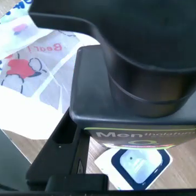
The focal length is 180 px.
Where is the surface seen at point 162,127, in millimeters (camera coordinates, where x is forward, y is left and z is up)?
(78, -30, -13)

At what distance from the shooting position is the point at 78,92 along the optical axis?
8.2 cm

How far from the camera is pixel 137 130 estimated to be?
85 mm

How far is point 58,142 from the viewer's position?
89mm

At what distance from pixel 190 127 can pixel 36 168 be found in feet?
0.227

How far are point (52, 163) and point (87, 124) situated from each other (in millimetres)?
22

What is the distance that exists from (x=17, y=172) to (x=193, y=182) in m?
0.822

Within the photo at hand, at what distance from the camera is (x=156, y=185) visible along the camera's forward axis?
378 millimetres

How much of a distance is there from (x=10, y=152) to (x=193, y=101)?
1.011 m

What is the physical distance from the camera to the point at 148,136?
9.5 cm

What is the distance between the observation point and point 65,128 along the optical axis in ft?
0.319

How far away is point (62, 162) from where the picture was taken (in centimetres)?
7.7

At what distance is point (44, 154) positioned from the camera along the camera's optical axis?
0.266 feet

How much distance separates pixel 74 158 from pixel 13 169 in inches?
38.71

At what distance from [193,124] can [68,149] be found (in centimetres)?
5.7

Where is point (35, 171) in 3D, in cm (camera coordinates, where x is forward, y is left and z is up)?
(7.4, 2.4, -2.9)

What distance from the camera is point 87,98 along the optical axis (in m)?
0.081

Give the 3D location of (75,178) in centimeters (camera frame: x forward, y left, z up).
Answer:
(6.6, 0.8, -2.9)
